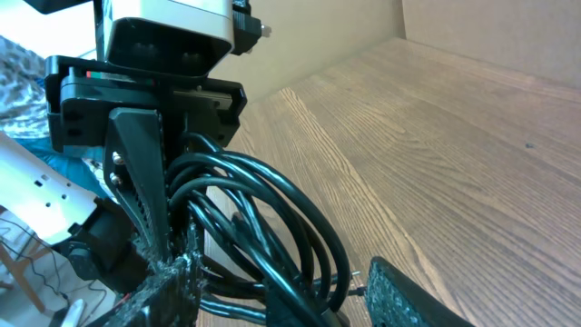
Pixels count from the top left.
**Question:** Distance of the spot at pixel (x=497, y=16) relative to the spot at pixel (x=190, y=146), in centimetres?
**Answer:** 67.6 cm

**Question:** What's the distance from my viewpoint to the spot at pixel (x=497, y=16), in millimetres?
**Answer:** 565 mm

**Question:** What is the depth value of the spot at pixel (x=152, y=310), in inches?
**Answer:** 2.4 in

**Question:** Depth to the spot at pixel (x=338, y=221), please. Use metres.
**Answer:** 0.444 m

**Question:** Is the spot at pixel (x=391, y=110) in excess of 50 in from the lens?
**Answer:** Nope

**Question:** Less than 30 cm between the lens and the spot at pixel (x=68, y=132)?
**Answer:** Yep

